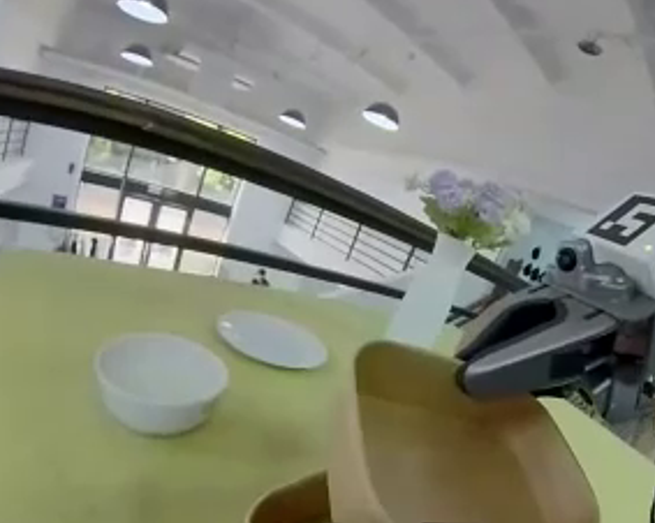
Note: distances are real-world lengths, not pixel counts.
Q1. Measure pixel (276, 47) to pixel (538, 470), straight line.
A1. 593 cm

Q2. Which is closer to where the photo was taken from, pixel (454, 96) or pixel (65, 345)?
A2. pixel (65, 345)

Q3. Distance of pixel (359, 100) relative to pixel (454, 96)?
A3. 154 cm

Q4. Please determine how far apart pixel (65, 345) and pixel (531, 52) are.
A4. 492 cm

Q5. which is deeper pixel (531, 52) or pixel (123, 278)
A5. pixel (531, 52)

Q6. Check whether the distance from the camera to pixel (276, 47) is below 200 cm. Yes or no?
A6. no

Q7. Tell me the distance between the camera and pixel (359, 100).
A7. 585 cm

